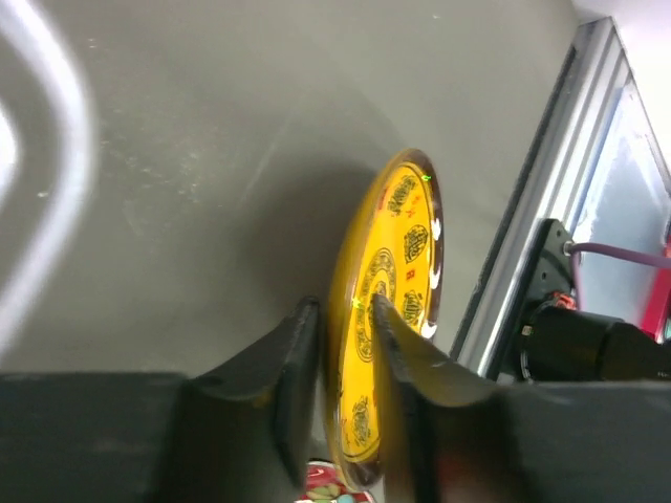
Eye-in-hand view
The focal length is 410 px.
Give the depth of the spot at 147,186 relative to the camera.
roughly 15.2 centimetres

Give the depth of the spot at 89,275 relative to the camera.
roughly 14.3 centimetres

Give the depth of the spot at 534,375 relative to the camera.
roughly 30.6 centimetres

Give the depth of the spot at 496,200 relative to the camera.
roughly 29.8 centimetres

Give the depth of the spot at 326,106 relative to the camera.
roughly 19.9 centimetres

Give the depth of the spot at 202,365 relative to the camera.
roughly 17.2 centimetres

